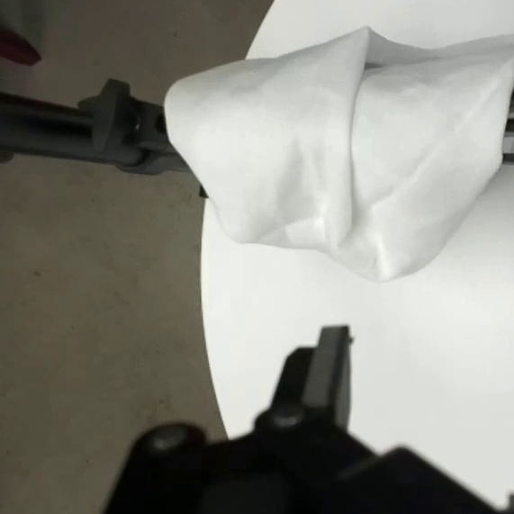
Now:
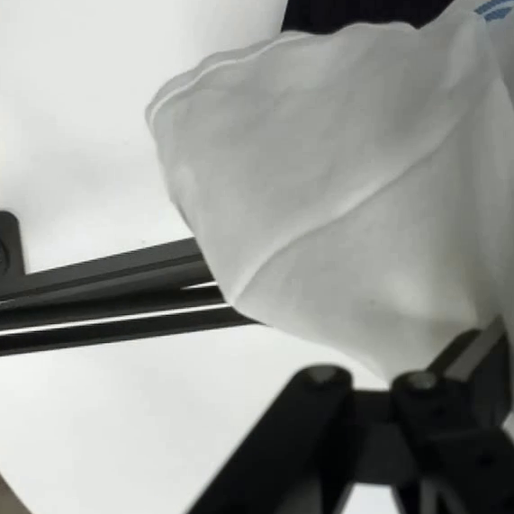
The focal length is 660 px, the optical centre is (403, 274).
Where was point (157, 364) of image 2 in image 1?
[392, 314]
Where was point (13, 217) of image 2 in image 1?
hidden
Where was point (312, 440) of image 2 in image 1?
on the gripper
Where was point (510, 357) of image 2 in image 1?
on the gripper
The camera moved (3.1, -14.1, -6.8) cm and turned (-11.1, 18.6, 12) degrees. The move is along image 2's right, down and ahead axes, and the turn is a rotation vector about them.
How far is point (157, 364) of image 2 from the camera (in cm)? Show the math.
In image 1: (392, 314)
Lens distortion: small
Corrected for the turn = (392, 314) rotated by (11.1, -18.6, -12) degrees = (164, 209)
Parallax in y = 209 - 364 = -155 px
Pixels from centre = 209 - 274 = -65 px
Depth = (focal length · move down - pixels from centre · move ahead) / parallax = (660 · (-14.1) - (-65) · (-6.8)) / (-155) = (-9306 - 442) / (-155) = -9748 / (-155) = 62.9 cm
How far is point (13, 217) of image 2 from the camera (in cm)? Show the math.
In image 1: hidden, so can't triangulate
Depth by eye ≈ 57.2 cm
